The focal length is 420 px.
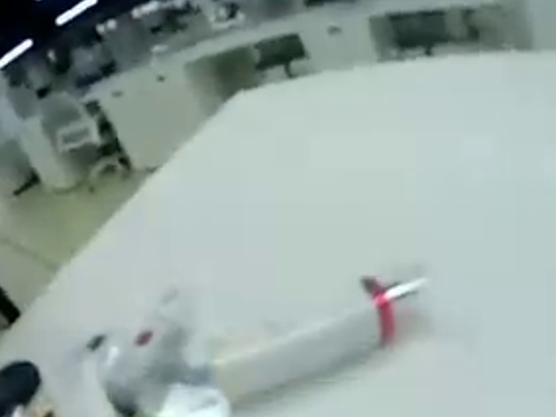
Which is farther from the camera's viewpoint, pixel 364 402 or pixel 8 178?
pixel 8 178

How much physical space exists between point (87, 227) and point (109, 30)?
311.2 cm

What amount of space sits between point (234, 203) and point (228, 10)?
5016 mm

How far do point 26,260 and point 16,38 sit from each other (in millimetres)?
3848

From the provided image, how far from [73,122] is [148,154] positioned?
74.1 cm

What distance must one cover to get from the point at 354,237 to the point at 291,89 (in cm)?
65.4

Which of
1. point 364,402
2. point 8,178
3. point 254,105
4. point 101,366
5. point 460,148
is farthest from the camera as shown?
point 8,178

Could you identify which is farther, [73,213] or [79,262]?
[73,213]

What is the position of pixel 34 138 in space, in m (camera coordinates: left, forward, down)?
(2.074, 3.154, -0.700)

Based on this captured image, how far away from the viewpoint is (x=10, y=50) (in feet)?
13.564

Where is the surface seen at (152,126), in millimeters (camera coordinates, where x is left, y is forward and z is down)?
(863, 2824, -601)

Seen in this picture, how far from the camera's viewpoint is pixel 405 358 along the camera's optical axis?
0.267 m

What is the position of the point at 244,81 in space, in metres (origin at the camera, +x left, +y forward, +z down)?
(0.216, 3.215, -1.016)

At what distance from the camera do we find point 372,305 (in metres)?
0.274

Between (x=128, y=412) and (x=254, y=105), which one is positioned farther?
(x=254, y=105)

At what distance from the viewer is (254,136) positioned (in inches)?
29.67

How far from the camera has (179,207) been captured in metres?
0.587

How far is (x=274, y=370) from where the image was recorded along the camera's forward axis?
266 mm

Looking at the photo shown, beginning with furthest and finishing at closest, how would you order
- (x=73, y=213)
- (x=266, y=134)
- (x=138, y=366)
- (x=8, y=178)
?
(x=8, y=178) > (x=73, y=213) > (x=266, y=134) > (x=138, y=366)

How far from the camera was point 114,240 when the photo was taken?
558mm

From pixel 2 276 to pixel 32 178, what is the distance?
274.9 cm

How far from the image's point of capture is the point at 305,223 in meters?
0.451

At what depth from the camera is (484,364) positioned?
24.3 cm
